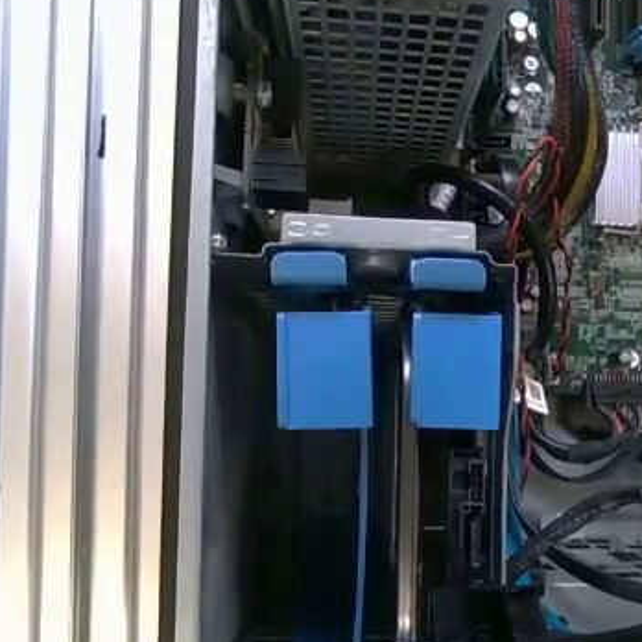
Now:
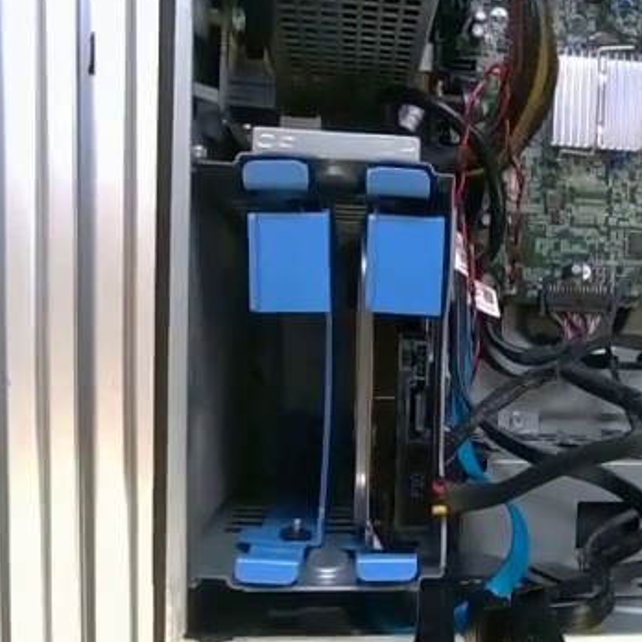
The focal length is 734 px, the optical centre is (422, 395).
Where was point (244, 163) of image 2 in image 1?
[272, 255]
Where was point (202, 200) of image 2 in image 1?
[220, 294]
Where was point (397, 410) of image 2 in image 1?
[448, 542]
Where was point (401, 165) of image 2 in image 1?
[452, 254]
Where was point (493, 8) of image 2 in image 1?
[527, 83]
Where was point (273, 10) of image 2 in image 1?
[302, 84]
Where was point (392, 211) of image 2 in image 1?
[441, 308]
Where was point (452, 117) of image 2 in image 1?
[498, 197]
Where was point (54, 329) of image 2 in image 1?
[52, 428]
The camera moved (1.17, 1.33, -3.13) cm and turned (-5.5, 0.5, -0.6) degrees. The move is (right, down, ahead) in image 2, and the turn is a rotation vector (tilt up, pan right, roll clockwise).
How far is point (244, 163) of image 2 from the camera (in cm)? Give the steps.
Same point in image 1: (272, 255)
Lens distortion: small
Corrected for the turn = (272, 255) rotated by (5.5, -0.5, 0.6) degrees = (264, 178)
Disparity in x = 264 − 244 = 20 px
Pixels from centre = 264 − 422 = -158 px
Depth = (focal length × move right − pixels from centre × move ahead) / disparity = (734 × 1.17 − (-158) × (-3.13)) / 20 = (858.78 − 494.54) / 20 = 364.24 / 20 = 18.2 cm
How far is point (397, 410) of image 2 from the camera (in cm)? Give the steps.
Same point in image 1: (448, 542)
Lens distortion: small
Corrected for the turn = (448, 542) rotated by (5.5, -0.5, 0.6) degrees = (440, 470)
Disparity in y = 470 − 410 = 60 px
Pixels from centre = 470 − 395 = 75 px
Depth = (focal length × move down − pixels from centre × move ahead) / disparity = (734 × 1.33 − 75 × (-3.13)) / 60 = (976.22 − (-234.75)) / 60 = 1210.97 / 60 = 20.2 cm
